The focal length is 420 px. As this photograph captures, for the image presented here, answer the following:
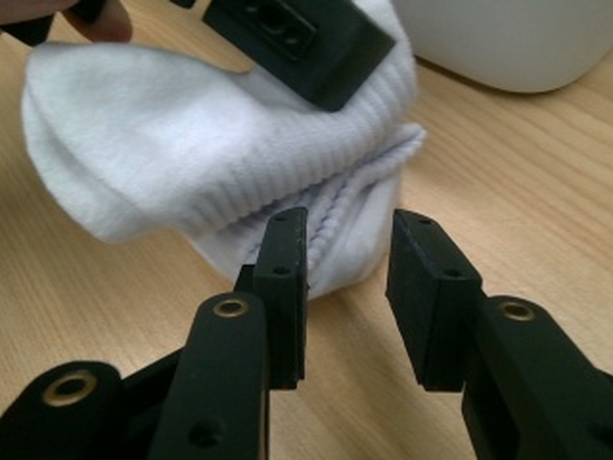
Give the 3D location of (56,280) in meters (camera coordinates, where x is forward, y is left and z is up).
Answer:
(0.147, 0.088, -0.018)

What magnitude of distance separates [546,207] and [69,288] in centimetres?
16.5

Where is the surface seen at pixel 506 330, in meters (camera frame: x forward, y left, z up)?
(0.062, -0.030, -0.015)

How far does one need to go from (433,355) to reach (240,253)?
54mm

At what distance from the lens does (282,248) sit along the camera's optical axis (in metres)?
0.08

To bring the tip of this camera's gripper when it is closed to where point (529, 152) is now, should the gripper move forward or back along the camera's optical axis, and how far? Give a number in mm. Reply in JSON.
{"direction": "forward", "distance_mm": 38}

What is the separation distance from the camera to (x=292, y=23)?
9.7 centimetres

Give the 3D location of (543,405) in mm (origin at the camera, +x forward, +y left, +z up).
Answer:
(49, -28, -21)

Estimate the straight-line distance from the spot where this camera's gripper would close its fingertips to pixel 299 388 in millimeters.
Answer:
41

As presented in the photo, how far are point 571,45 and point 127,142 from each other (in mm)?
145

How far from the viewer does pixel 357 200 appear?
12.7 cm

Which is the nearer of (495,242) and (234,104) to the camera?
(234,104)

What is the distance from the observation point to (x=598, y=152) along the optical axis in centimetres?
14.6

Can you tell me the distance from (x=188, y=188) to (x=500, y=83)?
0.417 feet

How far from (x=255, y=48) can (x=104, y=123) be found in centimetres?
4.1

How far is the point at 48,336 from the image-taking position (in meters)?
0.14

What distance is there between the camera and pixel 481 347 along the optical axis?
6.6cm

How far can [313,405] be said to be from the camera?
116 millimetres

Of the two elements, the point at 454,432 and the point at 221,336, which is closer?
the point at 221,336

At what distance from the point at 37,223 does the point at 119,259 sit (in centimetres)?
4.2

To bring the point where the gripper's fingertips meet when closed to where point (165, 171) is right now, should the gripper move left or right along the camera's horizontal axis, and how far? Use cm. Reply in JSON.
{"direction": "left", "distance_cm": 4.5}

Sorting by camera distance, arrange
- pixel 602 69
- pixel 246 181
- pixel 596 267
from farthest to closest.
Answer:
pixel 602 69, pixel 596 267, pixel 246 181

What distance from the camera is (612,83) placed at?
0.16 meters

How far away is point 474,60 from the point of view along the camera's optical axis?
6.16 inches

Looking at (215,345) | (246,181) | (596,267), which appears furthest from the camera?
(596,267)

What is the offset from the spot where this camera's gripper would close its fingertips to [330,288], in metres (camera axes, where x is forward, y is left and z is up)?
(0.011, 0.004, -0.011)

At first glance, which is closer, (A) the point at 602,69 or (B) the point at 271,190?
(B) the point at 271,190
